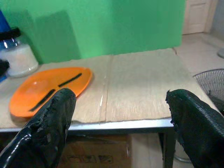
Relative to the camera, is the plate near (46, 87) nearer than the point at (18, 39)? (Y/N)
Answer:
Y.
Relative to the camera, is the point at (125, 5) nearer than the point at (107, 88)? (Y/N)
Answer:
N.
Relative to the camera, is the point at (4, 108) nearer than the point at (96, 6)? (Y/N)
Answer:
Y.
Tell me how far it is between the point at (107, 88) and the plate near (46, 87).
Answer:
The 3D distance between the point at (107, 88) and the plate near (46, 87) comes to 0.197 metres.
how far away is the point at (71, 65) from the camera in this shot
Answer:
The scene depth at the point at (71, 65) is 0.564 metres.
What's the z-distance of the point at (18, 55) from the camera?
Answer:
From the lens, the point at (18, 55) is about 0.518 metres away.
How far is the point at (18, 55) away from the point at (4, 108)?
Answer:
The direct distance between the point at (18, 55) and the point at (4, 108) works out to 0.218 metres.
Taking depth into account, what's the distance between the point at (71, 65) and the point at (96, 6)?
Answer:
Going straight from the point at (71, 65) to the point at (96, 6) covers 0.233 metres.
